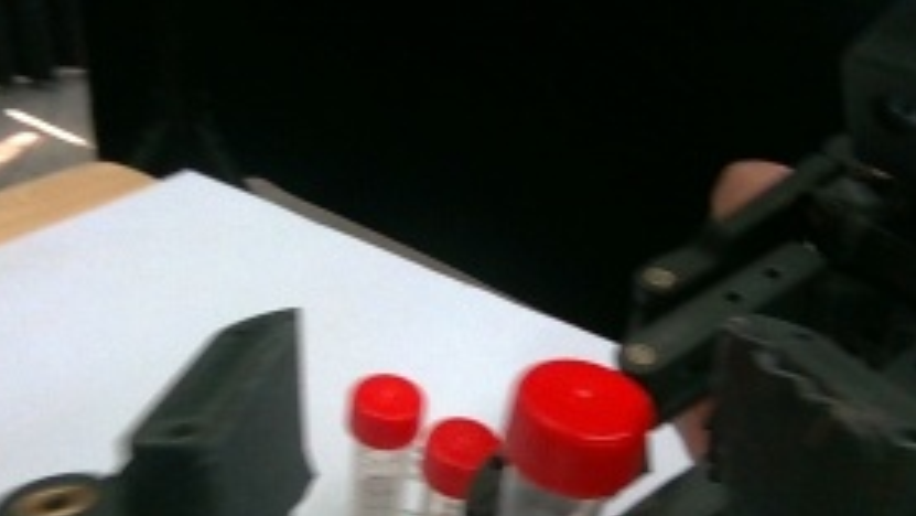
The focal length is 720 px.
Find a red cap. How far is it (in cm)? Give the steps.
Pixel: (580, 411)
Opposite edges: (561, 494), (597, 363)
Apparent span = √((597 − 561)² + (494 − 363)²) = 136 px
Physical span ≈ 2.1 cm
Distance from the camera = focal length × physical span ÷ apparent span = 720 × 2.1 ÷ 136 = 11.1 cm
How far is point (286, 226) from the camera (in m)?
0.53
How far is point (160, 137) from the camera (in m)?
1.45
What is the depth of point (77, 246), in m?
0.46
